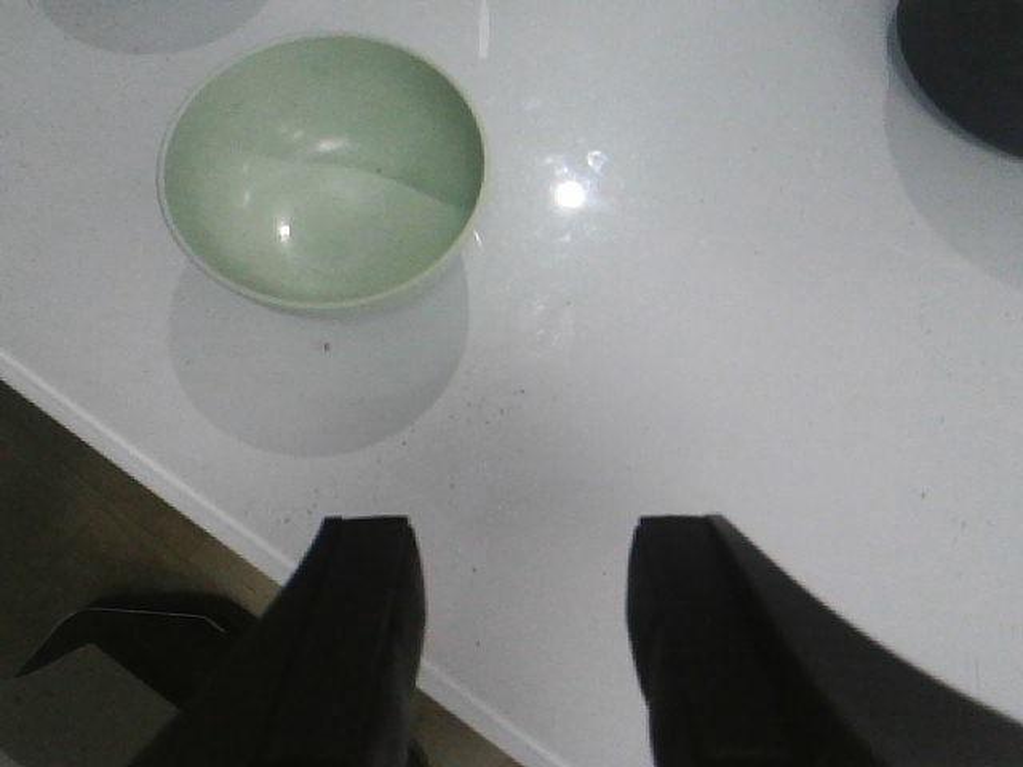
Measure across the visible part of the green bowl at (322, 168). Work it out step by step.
Actual size ≈ 12.7 cm
Opposite edges: (186, 104), (459, 240)
Size in the image = √((459 - 186)² + (240 - 104)²) = 305 px
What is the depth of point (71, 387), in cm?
34.7
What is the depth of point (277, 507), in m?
0.333
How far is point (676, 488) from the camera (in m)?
0.345
